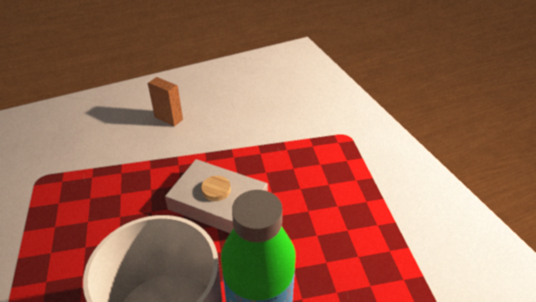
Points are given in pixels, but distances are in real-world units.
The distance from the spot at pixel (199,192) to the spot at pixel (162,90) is 14 cm.
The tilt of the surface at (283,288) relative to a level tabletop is 90°.
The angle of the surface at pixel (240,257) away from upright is 21°.
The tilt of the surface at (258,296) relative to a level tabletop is 90°.
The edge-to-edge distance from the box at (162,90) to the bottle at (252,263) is 26 cm.
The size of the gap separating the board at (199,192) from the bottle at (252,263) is 7 cm.
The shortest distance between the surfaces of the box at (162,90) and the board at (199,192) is 9 cm.
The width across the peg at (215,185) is 3 cm.
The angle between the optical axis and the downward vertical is 47°.
